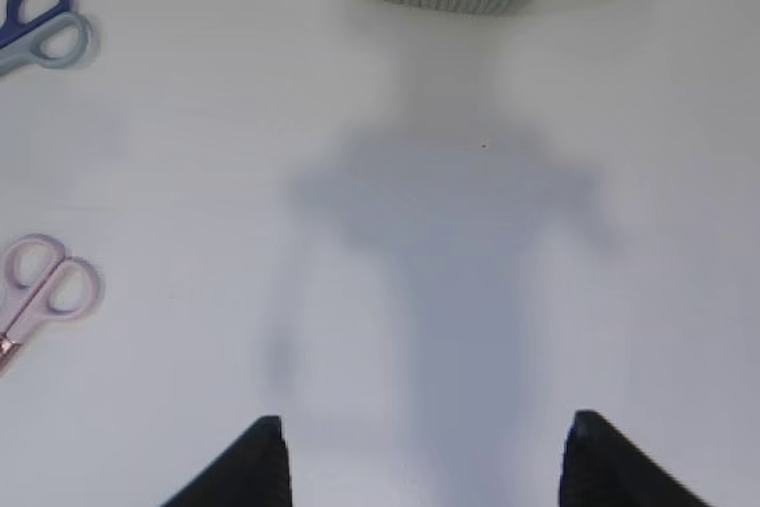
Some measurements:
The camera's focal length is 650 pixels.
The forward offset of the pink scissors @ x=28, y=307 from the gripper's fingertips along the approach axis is 9 inches.
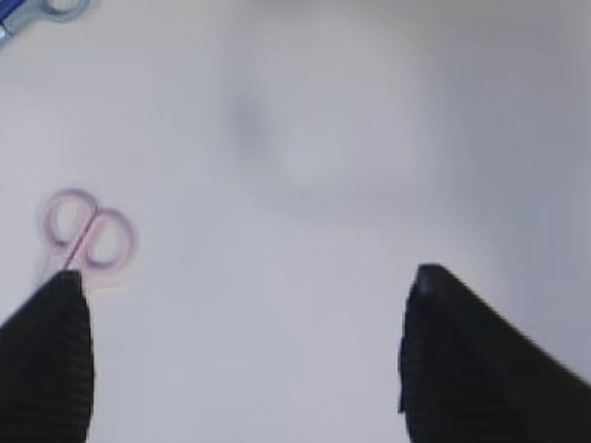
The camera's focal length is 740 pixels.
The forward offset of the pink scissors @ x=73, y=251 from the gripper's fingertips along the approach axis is 9 inches.
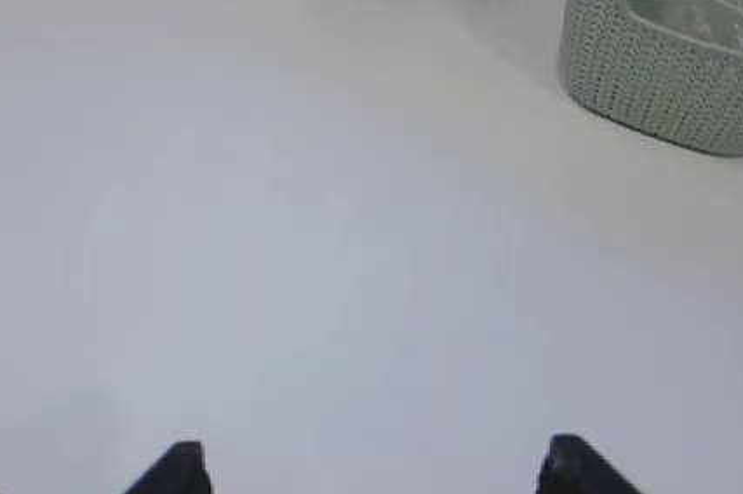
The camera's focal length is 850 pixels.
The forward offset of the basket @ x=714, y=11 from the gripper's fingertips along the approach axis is 13 inches.
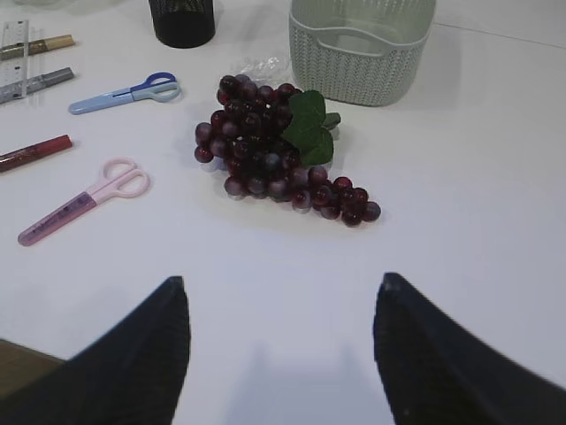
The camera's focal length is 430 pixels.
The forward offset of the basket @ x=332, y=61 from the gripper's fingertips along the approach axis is 15 inches.
